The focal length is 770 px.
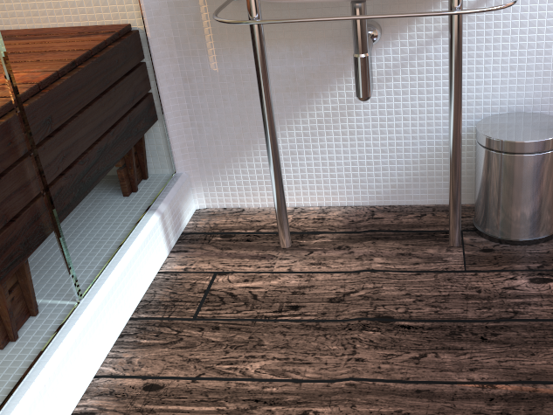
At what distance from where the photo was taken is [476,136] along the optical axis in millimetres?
1854

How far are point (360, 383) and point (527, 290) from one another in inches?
18.9

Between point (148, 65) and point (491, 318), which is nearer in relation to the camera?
point (491, 318)

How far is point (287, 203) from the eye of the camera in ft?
7.25

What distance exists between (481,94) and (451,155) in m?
0.33

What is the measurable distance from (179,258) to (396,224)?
576 mm

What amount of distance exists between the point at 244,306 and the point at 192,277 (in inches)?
8.0

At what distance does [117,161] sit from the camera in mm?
1784

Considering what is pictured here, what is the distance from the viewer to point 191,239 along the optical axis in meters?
2.09

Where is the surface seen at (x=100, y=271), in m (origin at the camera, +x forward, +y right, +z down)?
(1.68, -0.37, 0.14)

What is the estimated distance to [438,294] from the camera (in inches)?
67.5

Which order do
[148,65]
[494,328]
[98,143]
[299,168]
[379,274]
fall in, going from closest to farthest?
1. [494,328]
2. [98,143]
3. [379,274]
4. [148,65]
5. [299,168]

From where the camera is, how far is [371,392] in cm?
144

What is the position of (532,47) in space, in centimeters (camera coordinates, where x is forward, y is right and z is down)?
(188, 63, -39)

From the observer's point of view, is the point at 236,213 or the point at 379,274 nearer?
the point at 379,274

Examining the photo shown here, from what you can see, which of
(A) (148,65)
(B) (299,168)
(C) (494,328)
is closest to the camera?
(C) (494,328)

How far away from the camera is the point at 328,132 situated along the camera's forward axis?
81.9 inches

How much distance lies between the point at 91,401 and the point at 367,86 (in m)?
0.87

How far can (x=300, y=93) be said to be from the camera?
204 cm

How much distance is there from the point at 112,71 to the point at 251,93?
42 centimetres

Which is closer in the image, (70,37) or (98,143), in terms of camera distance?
(70,37)

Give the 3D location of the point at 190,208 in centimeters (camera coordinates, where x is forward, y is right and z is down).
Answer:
(220, -24, 0)

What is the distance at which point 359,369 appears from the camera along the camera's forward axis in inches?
59.3
